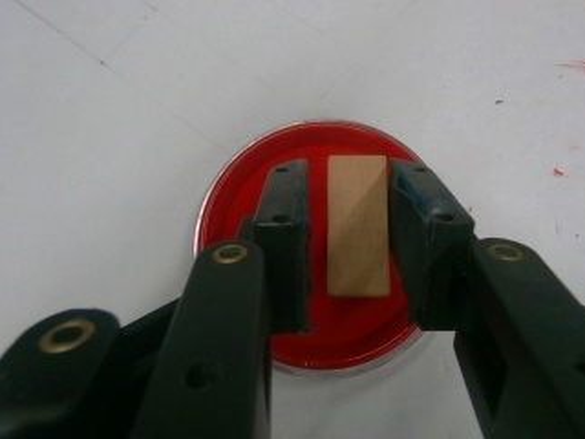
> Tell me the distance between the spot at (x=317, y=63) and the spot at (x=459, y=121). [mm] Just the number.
57
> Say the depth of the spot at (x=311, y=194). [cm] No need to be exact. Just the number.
12
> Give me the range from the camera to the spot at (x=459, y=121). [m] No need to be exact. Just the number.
0.14
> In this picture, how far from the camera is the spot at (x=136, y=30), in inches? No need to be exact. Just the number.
6
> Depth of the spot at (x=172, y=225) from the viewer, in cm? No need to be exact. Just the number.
14
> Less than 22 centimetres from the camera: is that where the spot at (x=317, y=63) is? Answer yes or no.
Yes.
